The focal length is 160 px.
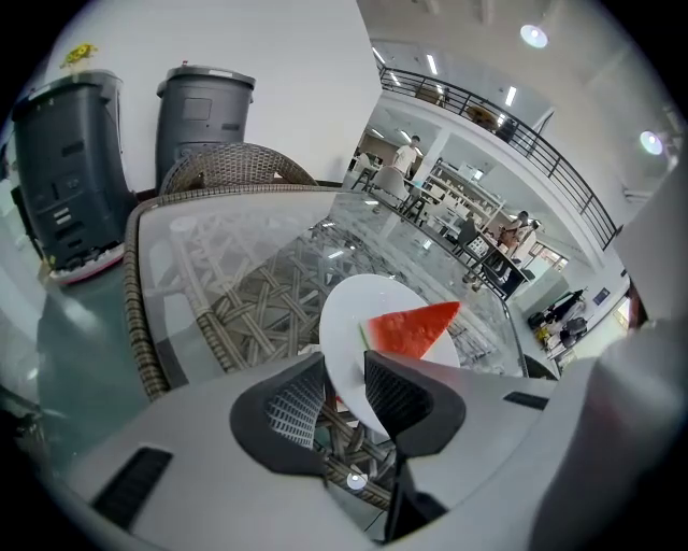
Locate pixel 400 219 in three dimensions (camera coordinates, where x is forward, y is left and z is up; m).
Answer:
(0.448, -0.162, 0.161)

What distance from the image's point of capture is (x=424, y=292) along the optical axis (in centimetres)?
23.2

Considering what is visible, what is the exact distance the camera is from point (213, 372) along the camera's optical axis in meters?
0.07

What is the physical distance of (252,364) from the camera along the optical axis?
91 millimetres

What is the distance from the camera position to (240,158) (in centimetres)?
42.4

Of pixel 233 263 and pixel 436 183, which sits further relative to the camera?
pixel 436 183

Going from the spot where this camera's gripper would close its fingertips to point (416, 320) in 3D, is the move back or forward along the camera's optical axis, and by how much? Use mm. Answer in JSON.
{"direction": "forward", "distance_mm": 24}

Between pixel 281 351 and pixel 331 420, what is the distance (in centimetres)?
5.8

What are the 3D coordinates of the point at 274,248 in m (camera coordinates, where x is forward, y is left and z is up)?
(0.180, 0.082, 0.030)

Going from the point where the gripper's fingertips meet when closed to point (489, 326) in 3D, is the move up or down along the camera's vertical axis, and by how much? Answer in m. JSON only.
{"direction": "down", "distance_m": 0.045}

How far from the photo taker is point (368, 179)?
2.00 metres

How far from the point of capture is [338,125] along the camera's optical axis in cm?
176.4

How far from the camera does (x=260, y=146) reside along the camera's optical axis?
0.45 metres

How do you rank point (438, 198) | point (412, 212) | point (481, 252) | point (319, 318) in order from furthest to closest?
point (438, 198), point (481, 252), point (412, 212), point (319, 318)

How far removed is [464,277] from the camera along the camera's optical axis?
1.115ft

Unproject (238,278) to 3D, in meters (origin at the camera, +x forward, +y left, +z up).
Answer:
(0.132, 0.098, -0.004)

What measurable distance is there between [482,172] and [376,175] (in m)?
3.30

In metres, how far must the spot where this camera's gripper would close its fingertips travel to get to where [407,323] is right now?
0.05

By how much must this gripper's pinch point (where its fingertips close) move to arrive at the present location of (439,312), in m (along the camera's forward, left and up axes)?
(0.025, -0.079, 0.018)

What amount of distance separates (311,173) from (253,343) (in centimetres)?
252.6

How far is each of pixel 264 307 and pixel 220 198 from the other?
204mm

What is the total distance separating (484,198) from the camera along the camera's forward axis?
116.40 inches

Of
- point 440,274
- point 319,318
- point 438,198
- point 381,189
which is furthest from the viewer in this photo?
point 438,198

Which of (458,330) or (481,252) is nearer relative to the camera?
(458,330)

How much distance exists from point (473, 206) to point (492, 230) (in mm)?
848

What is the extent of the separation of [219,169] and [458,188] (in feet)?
14.93

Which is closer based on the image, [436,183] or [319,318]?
[319,318]
